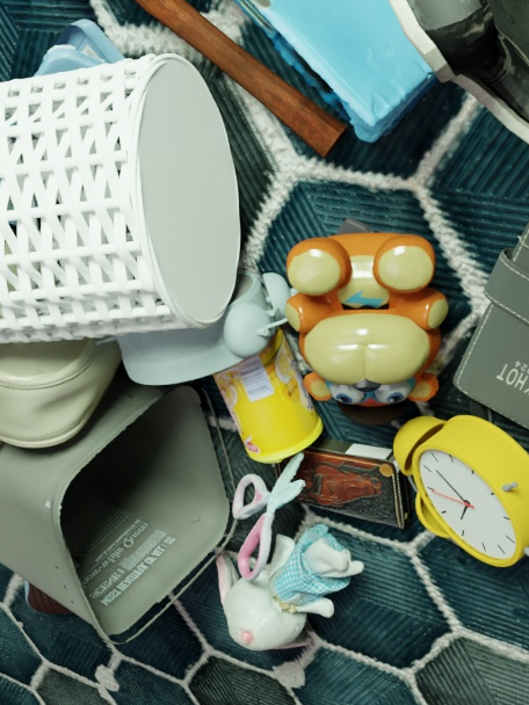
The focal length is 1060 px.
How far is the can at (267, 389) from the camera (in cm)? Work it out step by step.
Edge pixels: (249, 358), (293, 456)
Physical size ≈ 8.8 cm
Apparent size = √((293 - 249)² + (456 - 358)²) = 107 px
Depth = focal length × physical size / apparent size = 1060 × 8.8 / 107 = 87.2 cm
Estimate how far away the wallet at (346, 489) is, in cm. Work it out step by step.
Edge pixels: (298, 469), (405, 495)
Physical size ≈ 9.5 cm
Apparent size = √((405 - 298)² + (495 - 469)²) = 110 px
Depth = focal length × physical size / apparent size = 1060 × 9.5 / 110 = 91.5 cm
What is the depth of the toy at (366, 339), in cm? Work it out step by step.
Edge pixels: (369, 232), (370, 424)
Physical size ≈ 13.6 cm
Apparent size = √((370 - 369)² + (424 - 232)²) = 192 px
Depth = focal length × physical size / apparent size = 1060 × 13.6 / 192 = 75.1 cm
